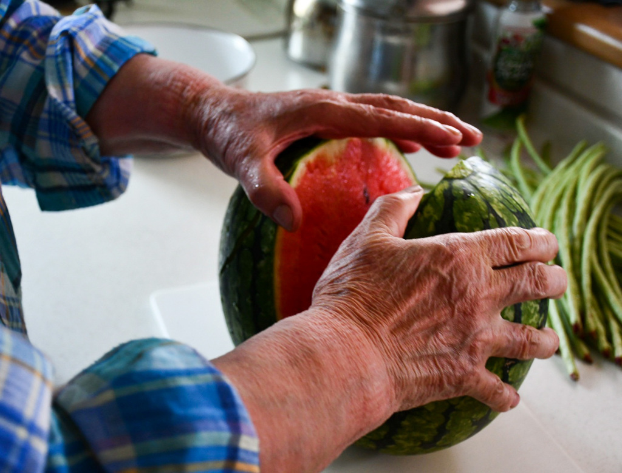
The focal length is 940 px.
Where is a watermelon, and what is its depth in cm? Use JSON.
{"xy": [328, 218], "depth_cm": 61.8}
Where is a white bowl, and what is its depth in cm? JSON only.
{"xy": [200, 49], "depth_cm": 109.5}
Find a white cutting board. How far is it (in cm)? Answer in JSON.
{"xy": [471, 455], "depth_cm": 64.1}
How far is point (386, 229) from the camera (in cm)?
54.8
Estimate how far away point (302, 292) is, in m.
0.613
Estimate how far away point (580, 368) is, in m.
0.727
